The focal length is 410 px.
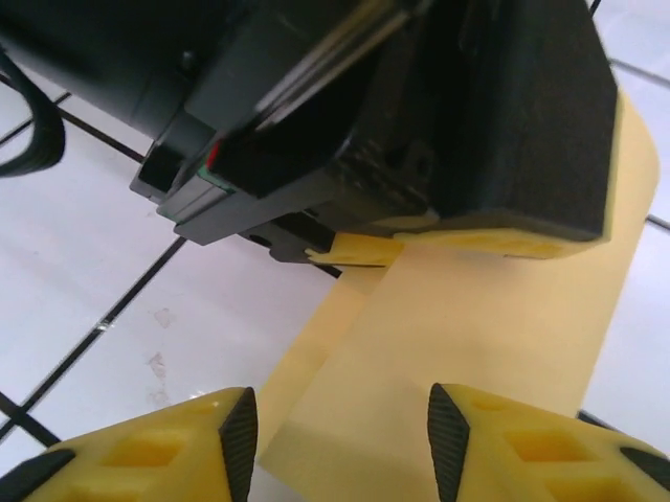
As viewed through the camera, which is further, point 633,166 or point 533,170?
point 633,166

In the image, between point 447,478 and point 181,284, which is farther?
point 181,284

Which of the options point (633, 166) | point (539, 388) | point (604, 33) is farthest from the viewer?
point (604, 33)

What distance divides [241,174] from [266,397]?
0.321 ft

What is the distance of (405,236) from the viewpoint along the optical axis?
0.259ft

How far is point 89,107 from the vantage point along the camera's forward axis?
196 mm

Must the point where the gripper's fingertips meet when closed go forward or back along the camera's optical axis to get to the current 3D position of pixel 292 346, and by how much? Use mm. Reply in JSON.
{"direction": "forward", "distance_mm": 55}

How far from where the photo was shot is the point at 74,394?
0.14 metres

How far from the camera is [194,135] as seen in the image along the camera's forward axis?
68 mm

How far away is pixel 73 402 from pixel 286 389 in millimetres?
70

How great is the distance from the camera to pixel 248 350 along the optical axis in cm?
14.7

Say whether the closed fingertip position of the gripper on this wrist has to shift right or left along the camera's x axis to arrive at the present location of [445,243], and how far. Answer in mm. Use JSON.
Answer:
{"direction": "right", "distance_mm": 21}

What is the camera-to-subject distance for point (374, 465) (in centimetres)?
13.1

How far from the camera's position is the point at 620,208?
0.18m

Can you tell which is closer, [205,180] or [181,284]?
[205,180]

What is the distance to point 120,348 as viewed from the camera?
5.69 inches

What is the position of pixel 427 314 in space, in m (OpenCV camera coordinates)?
(0.035, 0.022, 0.157)

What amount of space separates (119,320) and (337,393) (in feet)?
0.27

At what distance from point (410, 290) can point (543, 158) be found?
103mm

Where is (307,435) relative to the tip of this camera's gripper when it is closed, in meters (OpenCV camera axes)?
(-0.011, 0.025, 0.042)

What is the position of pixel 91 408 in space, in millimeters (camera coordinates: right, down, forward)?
(-80, 50, 135)

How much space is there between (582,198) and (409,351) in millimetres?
93

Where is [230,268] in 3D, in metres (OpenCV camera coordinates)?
(-0.040, 0.005, 0.161)

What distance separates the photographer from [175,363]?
14.3cm

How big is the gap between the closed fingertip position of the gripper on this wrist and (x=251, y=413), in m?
0.02

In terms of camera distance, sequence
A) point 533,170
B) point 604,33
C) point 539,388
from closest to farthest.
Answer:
point 533,170 < point 539,388 < point 604,33
